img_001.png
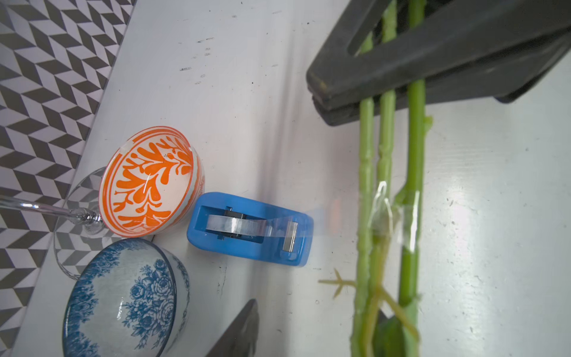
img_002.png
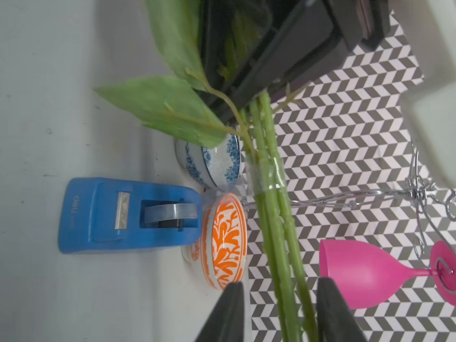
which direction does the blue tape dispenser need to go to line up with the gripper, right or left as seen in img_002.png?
right
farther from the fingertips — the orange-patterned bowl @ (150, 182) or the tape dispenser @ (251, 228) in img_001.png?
orange-patterned bowl
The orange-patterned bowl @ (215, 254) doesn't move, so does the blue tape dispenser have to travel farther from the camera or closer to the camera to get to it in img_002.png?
farther
